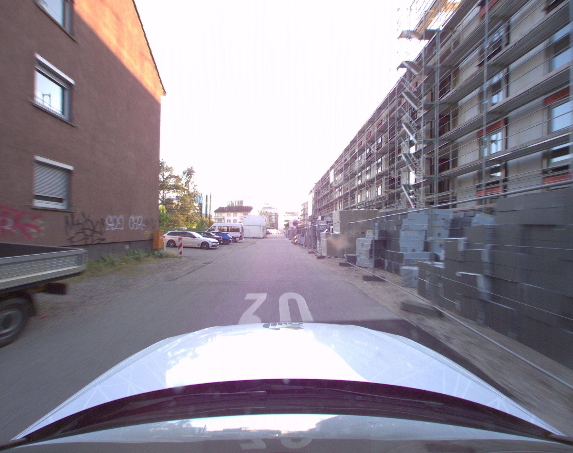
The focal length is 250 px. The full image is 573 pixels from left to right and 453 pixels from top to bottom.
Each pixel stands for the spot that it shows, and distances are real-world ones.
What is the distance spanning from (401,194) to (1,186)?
71.4 ft

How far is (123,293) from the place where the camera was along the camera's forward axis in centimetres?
619

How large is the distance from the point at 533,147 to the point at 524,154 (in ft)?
3.47

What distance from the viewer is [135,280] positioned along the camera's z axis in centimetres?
768

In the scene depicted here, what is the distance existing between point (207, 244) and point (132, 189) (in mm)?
10451

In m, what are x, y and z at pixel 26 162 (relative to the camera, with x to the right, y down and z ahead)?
(-6.91, -1.68, 6.33)

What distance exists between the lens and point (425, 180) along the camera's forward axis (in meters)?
15.0

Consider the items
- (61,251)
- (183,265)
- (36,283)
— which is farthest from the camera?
(183,265)

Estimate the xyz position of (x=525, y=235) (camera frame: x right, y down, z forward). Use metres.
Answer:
(3.26, 0.12, 3.46)

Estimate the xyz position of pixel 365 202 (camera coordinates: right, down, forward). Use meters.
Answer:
(8.22, -2.49, 25.96)

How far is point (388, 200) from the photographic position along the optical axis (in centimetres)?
1995

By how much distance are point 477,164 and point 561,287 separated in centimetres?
1105

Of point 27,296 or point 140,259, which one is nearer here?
point 27,296

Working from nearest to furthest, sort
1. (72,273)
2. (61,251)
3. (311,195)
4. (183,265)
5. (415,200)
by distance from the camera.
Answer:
1. (61,251)
2. (72,273)
3. (183,265)
4. (415,200)
5. (311,195)

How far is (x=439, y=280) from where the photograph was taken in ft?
17.2

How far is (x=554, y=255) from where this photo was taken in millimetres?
3027

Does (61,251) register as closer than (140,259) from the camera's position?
Yes

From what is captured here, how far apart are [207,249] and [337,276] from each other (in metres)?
14.5

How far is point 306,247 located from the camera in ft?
81.1

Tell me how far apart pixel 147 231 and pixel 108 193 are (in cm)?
334

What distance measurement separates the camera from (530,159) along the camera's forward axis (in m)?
10.1

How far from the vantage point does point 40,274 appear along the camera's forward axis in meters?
3.67

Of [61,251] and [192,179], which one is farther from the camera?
[192,179]
